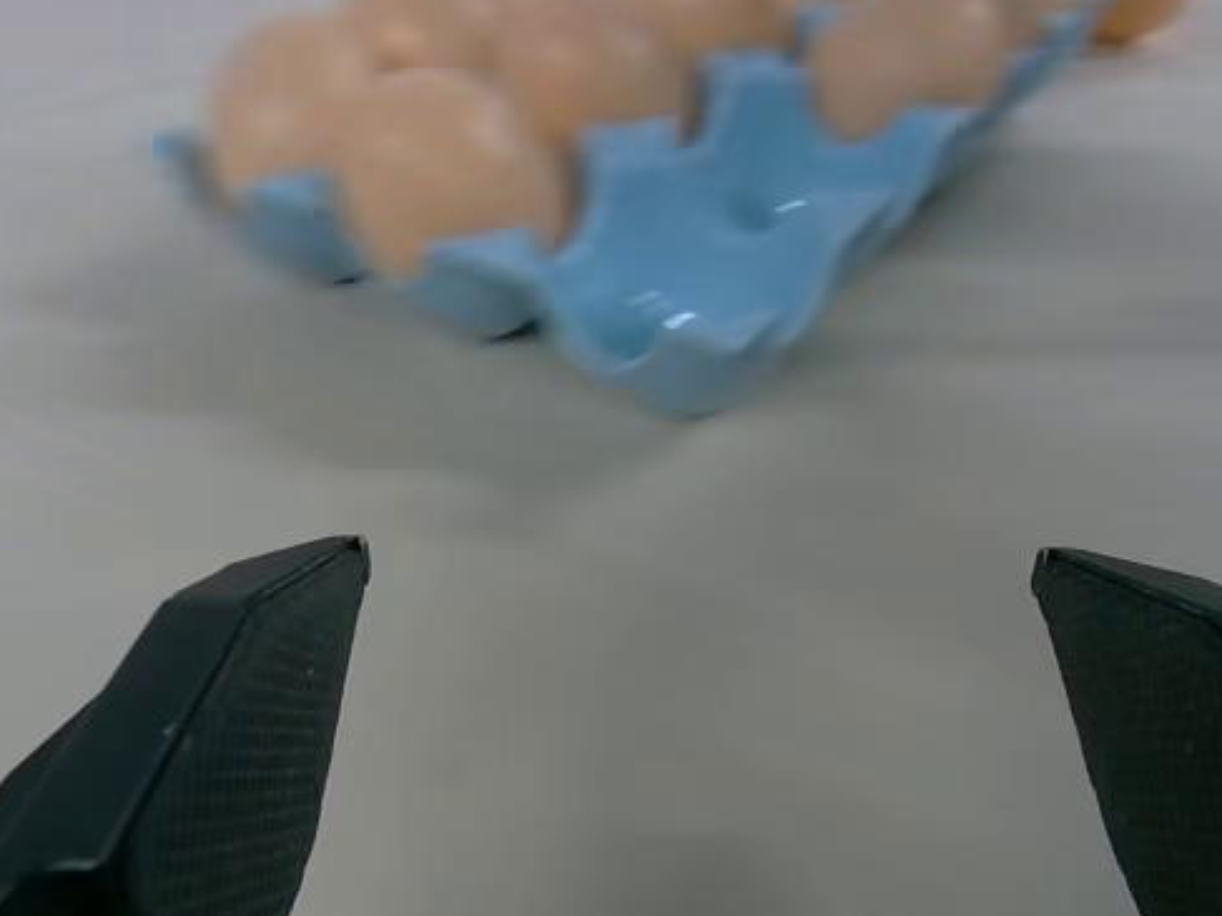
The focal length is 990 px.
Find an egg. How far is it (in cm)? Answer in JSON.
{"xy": [442, 159], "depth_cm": 18.1}
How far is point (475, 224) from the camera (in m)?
0.185
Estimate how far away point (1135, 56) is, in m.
0.339
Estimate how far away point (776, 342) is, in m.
0.180
